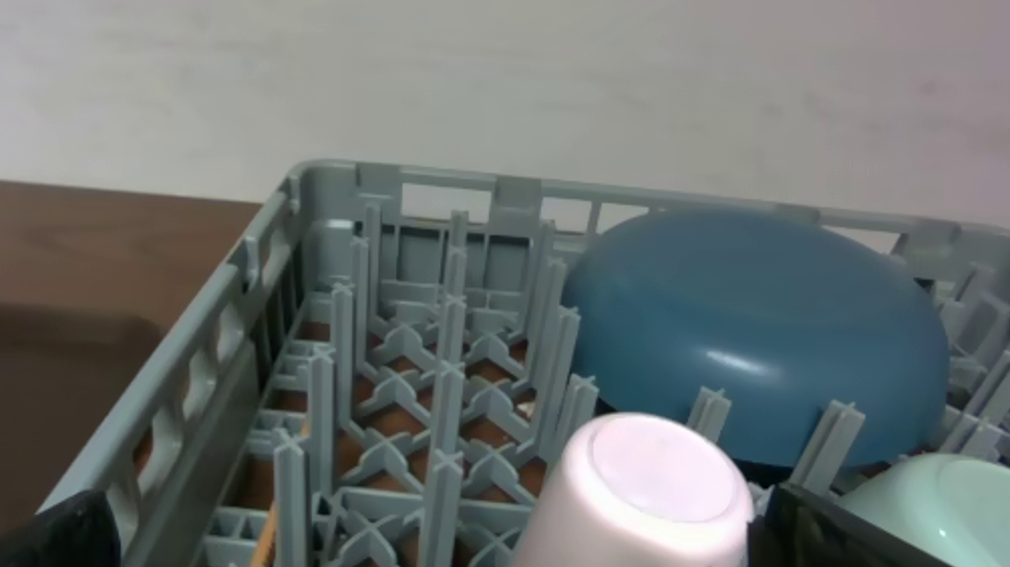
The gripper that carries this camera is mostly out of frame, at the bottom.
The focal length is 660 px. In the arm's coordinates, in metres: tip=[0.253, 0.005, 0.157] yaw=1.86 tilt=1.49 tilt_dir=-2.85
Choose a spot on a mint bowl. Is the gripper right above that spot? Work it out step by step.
Mint bowl: pixel (966, 521)
Where the gripper would land: below the picture
Gap right in the picture ≈ 0.161 m
Gap up in the picture ≈ 0.070 m
Picture right, in the arm's axes = (cos(yaw), sin(yaw)) = (cos(1.86), sin(1.86)) = (-0.285, 0.958)
Picture up, in the arm's axes = (-sin(yaw), cos(yaw)) = (-0.958, -0.285)
Move = gap right × picture right + gap up × picture up = 0.161 × (-0.285, 0.958) + 0.070 × (-0.958, -0.285) = (-0.113, 0.134) m
New position = tip + move = (0.253, 0.005) + (-0.113, 0.134) = (0.140, 0.139) m
Distance to move = √((-0.113)² + 0.134²) = 0.175 m
Lined up (within 0.02 m)? 0.175 ≥ 0.02, so no
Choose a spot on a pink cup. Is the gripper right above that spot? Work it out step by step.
Pink cup: pixel (632, 531)
Where the gripper would land: below the picture
Gap right in the picture ≈ 0.060 m
Gap up in the picture ≈ 0.061 m
Picture right, in the arm's axes = (cos(yaw), sin(yaw)) = (cos(1.86), sin(1.86)) = (-0.285, 0.958)
Picture up, in the arm's axes = (-sin(yaw), cos(yaw)) = (-0.958, -0.285)
Move = gap right × picture right + gap up × picture up = 0.060 × (-0.285, 0.958) + 0.061 × (-0.958, -0.285) = (-0.076, 0.040) m
New position = tip + move = (0.253, 0.005) + (-0.076, 0.040) = (0.177, 0.045) m
Distance to move = √((-0.076)² + 0.040²) = 0.086 m
Lined up (within 0.02 m)? 0.086 ≥ 0.02, so no
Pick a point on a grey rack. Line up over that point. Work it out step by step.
Grey rack: pixel (222, 383)
Where the gripper would land: below the picture
Gap right in the picture ≈ -0.087 m
Gap up in the picture ≈ 0.173 m
Picture right, in the arm's axes = (cos(yaw), sin(yaw)) = (cos(1.86), sin(1.86)) = (-0.285, 0.958)
Picture up, in the arm's axes = (-sin(yaw), cos(yaw)) = (-0.958, -0.285)
Move = gap right × picture right + gap up × picture up = -0.087 × (-0.285, 0.958) + 0.173 × (-0.958, -0.285) = (-0.141, -0.133) m
New position = tip + move = (0.253, 0.005) + (-0.141, -0.133) = (0.112, -0.128) m
Distance to move = √((-0.141)² + (-0.133)²) = 0.194 m
Lined up already (within 0.02 m)? 0.194 ≥ 0.02, so no
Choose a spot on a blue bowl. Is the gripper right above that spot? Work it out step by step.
Blue bowl: pixel (753, 340)
Where the gripper would land: below the picture
Gap right in the picture ≈ 0.149 m
Gap up in the picture ≈ 0.182 m
Picture right, in the arm's axes = (cos(yaw), sin(yaw)) = (cos(1.86), sin(1.86)) = (-0.285, 0.958)
Picture up, in the arm's axes = (-sin(yaw), cos(yaw)) = (-0.958, -0.285)
Move = gap right × picture right + gap up × picture up = 0.149 × (-0.285, 0.958) + 0.182 × (-0.958, -0.285) = (-0.217, 0.091) m
New position = tip + move = (0.253, 0.005) + (-0.217, 0.091) = (0.036, 0.096) m
Distance to move = √((-0.217)² + 0.091²) = 0.235 m
Lined up (within 0.02 m)? 0.235 ≥ 0.02, so no
